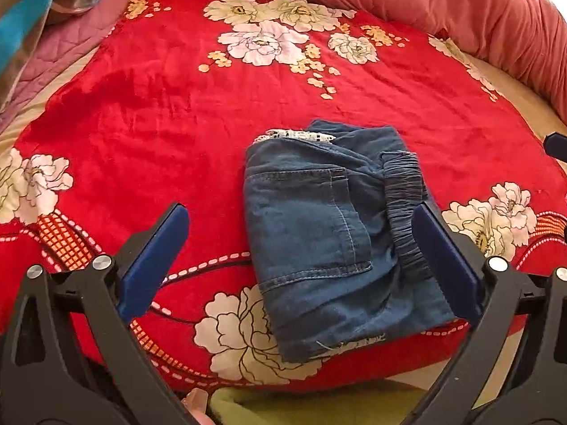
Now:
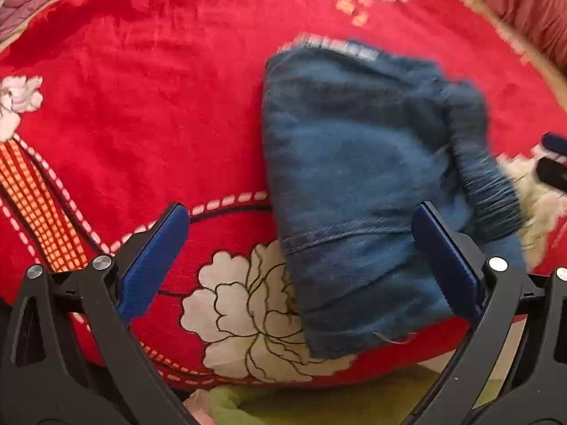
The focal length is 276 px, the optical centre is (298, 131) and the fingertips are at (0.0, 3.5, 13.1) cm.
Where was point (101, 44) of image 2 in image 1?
[113, 130]
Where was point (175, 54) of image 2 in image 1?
[175, 143]
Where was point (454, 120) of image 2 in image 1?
[390, 190]
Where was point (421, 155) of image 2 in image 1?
[360, 221]
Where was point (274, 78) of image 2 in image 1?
[251, 168]
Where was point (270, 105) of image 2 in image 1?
[249, 190]
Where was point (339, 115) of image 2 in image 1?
[299, 194]
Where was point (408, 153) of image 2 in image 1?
[347, 221]
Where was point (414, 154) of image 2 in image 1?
[352, 221]
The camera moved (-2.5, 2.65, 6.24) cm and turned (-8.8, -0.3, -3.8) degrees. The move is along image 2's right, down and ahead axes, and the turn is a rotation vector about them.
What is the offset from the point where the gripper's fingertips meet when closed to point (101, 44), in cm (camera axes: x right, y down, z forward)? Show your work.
Same point in image 1: (113, 130)
Lens distortion: too large to triangulate
Depth by eye ≈ 20.2 cm
Right of the camera ≈ -18.5 cm
Down from the camera ≈ -8.2 cm
From the fingertips = (right, down, depth) - fingertips = (-18.5, -8.2, 20.2) - (0.0, 3.5, 13.1) = (-18.5, -11.7, 7.1) cm
If I closed now, would that point be between the fingertips? no
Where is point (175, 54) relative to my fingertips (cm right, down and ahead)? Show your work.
Same point in image 1: (175, 143)
Lens distortion: too large to triangulate
Depth by eye ≈ 21.1 cm
Right of the camera ≈ -10.4 cm
Down from the camera ≈ -6.5 cm
From the fingertips = (right, down, depth) - fingertips = (-10.4, -6.5, 21.1) - (0.0, 3.5, 13.1) = (-10.4, -10.0, 8.0) cm
If I closed now, would that point be between the fingertips? no
